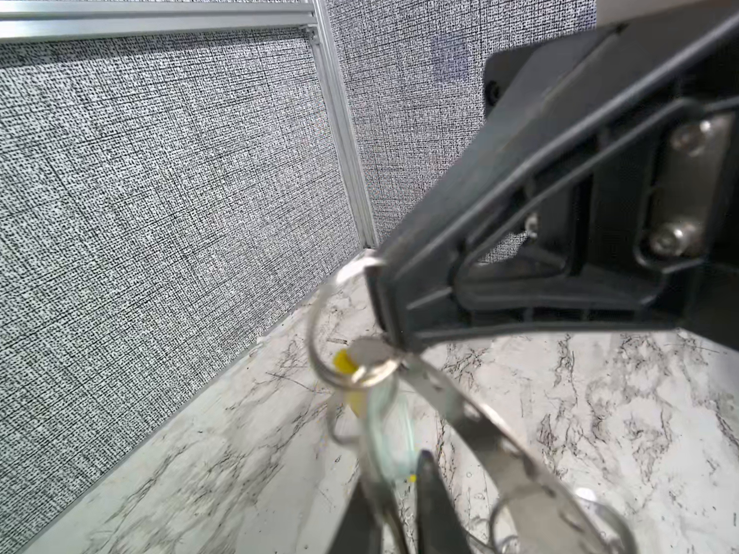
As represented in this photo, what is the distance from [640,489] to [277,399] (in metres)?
0.45

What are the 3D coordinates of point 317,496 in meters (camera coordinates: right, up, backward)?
(-0.055, -0.228, -0.372)

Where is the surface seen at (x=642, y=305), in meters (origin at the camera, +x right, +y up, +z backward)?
(0.066, -0.006, -0.074)

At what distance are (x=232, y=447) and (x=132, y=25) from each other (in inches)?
20.41

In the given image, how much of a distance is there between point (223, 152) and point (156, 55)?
143 millimetres

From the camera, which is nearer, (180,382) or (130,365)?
(130,365)

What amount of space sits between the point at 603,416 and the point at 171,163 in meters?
0.67

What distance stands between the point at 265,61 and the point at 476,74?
1.253ft

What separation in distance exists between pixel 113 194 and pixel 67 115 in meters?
0.09

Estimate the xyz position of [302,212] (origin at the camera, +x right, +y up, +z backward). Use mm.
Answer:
(-141, 132, -746)

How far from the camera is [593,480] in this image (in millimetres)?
311

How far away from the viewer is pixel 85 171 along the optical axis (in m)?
0.46

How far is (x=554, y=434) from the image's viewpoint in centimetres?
35.7

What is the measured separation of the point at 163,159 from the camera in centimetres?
52.5

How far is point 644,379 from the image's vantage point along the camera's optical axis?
0.38m

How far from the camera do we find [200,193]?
22.56 inches

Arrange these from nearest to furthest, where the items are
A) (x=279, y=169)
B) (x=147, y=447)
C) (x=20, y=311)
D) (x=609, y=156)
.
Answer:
(x=609, y=156) < (x=20, y=311) < (x=147, y=447) < (x=279, y=169)

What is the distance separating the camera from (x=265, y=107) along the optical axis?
25.31 inches

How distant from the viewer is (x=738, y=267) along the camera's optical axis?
2.71 inches

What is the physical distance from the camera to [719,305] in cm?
7.4

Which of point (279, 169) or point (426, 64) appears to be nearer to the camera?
point (426, 64)

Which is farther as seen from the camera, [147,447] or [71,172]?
[147,447]

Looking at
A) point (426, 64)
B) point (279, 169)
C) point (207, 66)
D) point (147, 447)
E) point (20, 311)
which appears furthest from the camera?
point (279, 169)
